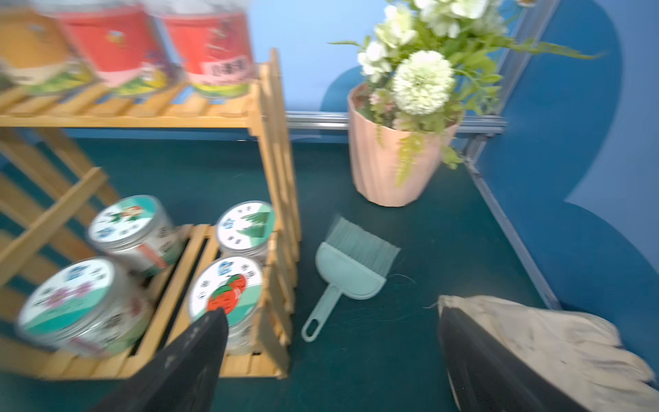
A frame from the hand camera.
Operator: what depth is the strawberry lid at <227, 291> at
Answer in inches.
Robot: 10 in
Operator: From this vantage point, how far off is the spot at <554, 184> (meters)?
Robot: 0.41 m
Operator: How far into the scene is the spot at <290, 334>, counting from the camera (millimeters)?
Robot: 313 mm
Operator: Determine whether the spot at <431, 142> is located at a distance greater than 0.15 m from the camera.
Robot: yes
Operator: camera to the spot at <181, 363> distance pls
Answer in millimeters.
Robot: 71 mm
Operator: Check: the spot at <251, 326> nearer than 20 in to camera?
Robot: yes
